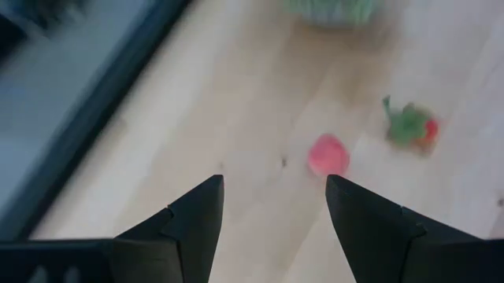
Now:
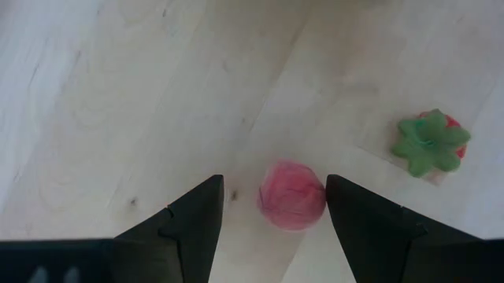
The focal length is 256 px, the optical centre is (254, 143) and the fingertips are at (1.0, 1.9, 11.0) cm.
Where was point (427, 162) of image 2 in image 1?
[407, 136]
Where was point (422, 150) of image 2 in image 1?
[404, 130]
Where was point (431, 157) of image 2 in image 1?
[410, 134]
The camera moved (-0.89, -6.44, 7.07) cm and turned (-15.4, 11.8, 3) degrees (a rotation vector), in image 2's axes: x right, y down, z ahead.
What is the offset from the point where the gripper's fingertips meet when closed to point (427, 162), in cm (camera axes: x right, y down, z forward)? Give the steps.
In image 1: (407, 136)
Lens distortion: small
With the camera's turn undone = (407, 136) rotated by (15.4, -11.8, -3) degrees = (345, 62)
Disparity in y = 62 - 162 = -100 px
Pixels from centre = 62 - 143 = -81 px
Depth = (focal length * move down - pixels from centre * move ahead) / disparity = (256 * (-6.44) - (-81) * 7.07) / (-100) = (-1648.64 - (-572.67)) / (-100) = -1075.97 / (-100) = 10.8 cm
Right of the camera = (x - centre x) * depth / focal length = (427 - 254) * 10.8 / 256 = 7.3 cm
Down from the camera = (y - centre y) * depth / focal length = (162 - 143) * 10.8 / 256 = 0.8 cm
From the fingertips = (right, down, depth) - fingertips = (7.3, 0.8, 10.8) - (1.0, 1.9, 11.0) = (6.3, -1.1, -0.2) cm
Between the fingers? no
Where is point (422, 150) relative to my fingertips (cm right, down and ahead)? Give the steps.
In image 1: (404, 130)
Lens distortion: small
With the camera's turn undone = (404, 130) rotated by (15.4, -11.8, -3) degrees = (343, 56)
Disparity in y = 56 - 150 = -94 px
Pixels from centre = 56 - 143 = -87 px
Depth = (focal length * move down - pixels from centre * move ahead) / disparity = (256 * (-6.44) - (-87) * 7.07) / (-94) = (-1648.64 - (-615.09)) / (-94) = -1033.55 / (-94) = 11.0 cm
Right of the camera = (x - centre x) * depth / focal length = (422 - 254) * 11.0 / 256 = 7.2 cm
Down from the camera = (y - centre y) * depth / focal length = (150 - 143) * 11.0 / 256 = 0.3 cm
From the fingertips = (right, down, depth) - fingertips = (7.2, 0.3, 11.0) - (1.0, 1.9, 11.0) = (6.2, -1.6, 0.0) cm
Between the fingers? no
